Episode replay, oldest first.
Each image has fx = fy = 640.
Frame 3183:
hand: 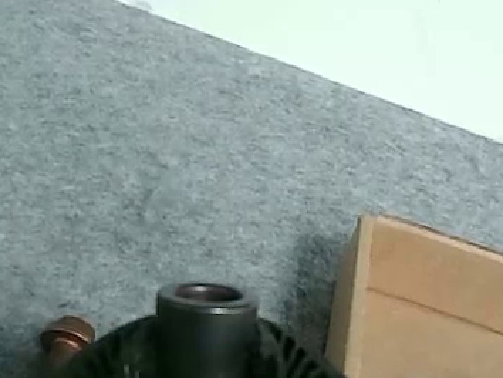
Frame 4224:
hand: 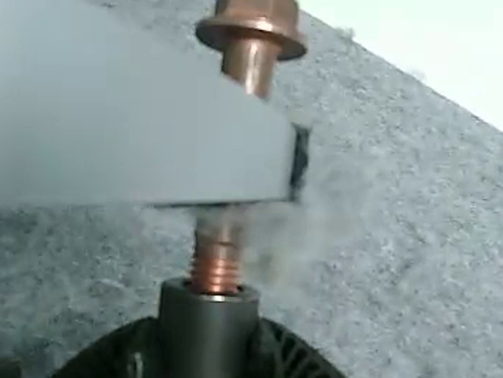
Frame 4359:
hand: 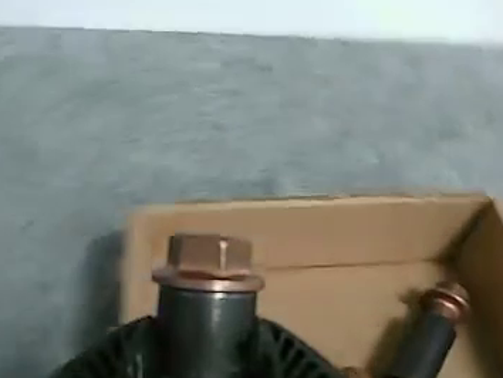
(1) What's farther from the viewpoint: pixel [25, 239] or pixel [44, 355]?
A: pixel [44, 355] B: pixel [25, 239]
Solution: B
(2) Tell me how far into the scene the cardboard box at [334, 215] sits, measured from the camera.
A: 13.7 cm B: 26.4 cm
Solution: B
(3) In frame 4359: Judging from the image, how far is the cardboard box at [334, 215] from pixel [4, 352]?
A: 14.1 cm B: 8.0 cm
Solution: A
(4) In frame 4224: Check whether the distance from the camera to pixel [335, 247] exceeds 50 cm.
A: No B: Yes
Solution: A
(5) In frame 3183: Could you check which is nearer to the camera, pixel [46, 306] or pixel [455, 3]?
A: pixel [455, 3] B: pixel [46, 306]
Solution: B
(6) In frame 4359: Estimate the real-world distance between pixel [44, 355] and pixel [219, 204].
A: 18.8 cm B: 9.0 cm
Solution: B
